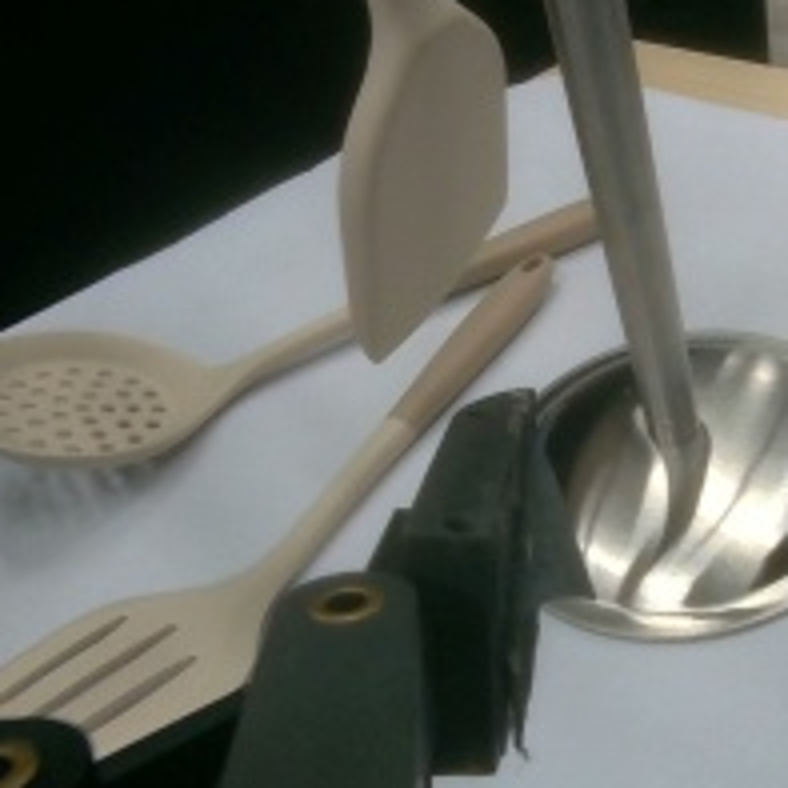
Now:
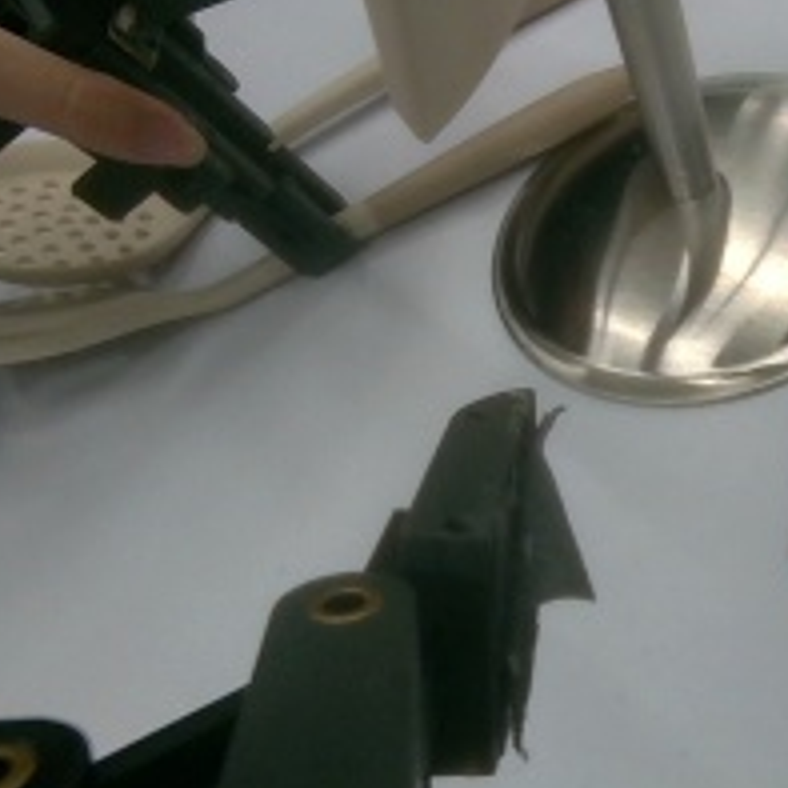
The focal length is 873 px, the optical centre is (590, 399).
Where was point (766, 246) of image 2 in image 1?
[739, 494]
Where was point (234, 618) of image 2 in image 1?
out of view
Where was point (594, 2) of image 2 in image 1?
[595, 255]
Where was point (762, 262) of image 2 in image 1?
[734, 508]
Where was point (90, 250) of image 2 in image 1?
[101, 437]
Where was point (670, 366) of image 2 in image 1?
[645, 601]
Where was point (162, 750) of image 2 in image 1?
on the gripper
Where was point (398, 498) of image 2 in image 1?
hidden
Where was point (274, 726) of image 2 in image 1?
on the gripper
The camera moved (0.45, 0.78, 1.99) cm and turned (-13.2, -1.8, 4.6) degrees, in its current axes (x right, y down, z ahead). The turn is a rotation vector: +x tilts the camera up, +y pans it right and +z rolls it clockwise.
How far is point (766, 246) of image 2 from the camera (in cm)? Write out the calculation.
Same point in image 1: (739, 494)
Lens distortion: small
Without the rotation = (739, 494) rotated by (13.2, 1.8, -4.6) degrees = (767, 279)
Shift in y = 279 − 246 = 33 px
Pixels from centre = 279 − 399 = -120 px
Depth = (focal length × move down − pixels from centre × move ahead) / shift = (873 × 0.78 − (-120) × 1.99) / 33 = (680.94 − (-238.8)) / 33 = 919.74 / 33 = 27.9 cm
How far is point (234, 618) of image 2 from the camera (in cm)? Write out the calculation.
Same point in image 1: out of view, so can't triangulate
Estimated depth ≈ 26.4 cm
